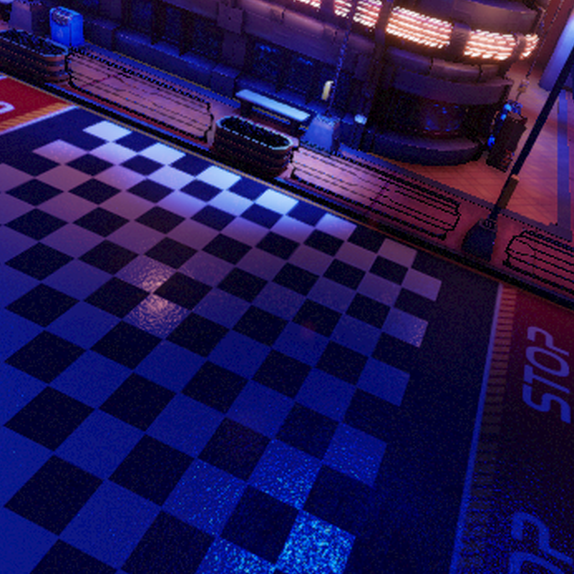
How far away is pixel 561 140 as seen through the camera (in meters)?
23.5

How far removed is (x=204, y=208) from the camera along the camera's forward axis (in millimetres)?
13938

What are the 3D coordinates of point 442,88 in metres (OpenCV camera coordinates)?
(5.03, -6.38, 16.35)

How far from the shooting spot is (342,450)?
361 inches

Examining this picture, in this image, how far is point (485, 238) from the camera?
14.0m

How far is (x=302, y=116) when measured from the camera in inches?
684

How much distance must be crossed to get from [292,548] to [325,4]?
46.6 feet

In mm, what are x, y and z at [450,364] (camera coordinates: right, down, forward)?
(3578, 1654, 11208)

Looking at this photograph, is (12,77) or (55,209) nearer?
(55,209)

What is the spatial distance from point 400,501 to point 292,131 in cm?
1267

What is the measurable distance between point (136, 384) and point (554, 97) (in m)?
10.9

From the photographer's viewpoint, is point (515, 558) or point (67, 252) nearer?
point (515, 558)

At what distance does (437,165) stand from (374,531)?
1359 centimetres

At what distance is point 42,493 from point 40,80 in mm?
13761

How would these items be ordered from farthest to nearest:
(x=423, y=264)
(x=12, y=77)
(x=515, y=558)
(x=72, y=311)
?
(x=12, y=77)
(x=423, y=264)
(x=72, y=311)
(x=515, y=558)

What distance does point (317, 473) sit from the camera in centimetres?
876

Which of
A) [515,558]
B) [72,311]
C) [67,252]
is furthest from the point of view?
[67,252]

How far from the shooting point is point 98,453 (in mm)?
8458

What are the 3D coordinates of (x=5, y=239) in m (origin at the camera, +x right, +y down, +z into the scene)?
(-5.72, -1.01, 11.69)

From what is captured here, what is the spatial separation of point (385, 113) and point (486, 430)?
38.0ft

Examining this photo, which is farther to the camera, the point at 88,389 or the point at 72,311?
the point at 72,311

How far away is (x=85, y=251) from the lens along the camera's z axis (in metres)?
11.9

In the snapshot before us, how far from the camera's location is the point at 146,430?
29.1ft
